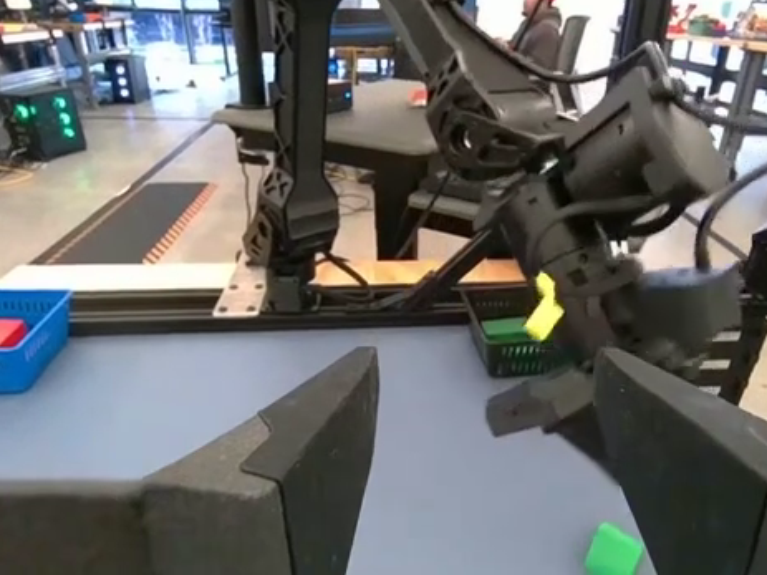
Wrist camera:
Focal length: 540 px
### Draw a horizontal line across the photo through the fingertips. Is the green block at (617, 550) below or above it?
below

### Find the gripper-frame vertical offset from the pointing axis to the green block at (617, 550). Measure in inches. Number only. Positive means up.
-9.0

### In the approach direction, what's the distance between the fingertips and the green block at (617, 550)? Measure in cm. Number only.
17.3

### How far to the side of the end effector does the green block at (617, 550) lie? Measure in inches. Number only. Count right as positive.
4.2

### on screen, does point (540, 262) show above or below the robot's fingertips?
above

